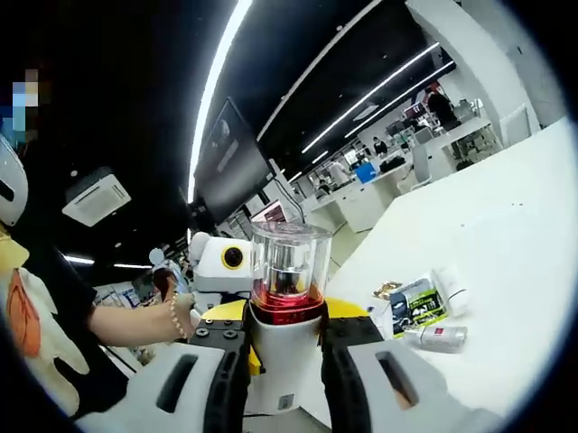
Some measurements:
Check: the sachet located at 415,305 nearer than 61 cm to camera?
Yes
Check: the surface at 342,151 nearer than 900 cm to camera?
Yes
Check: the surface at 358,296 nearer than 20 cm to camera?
No
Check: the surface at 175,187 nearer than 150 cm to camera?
No
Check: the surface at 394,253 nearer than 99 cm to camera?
Yes
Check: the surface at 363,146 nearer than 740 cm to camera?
Yes
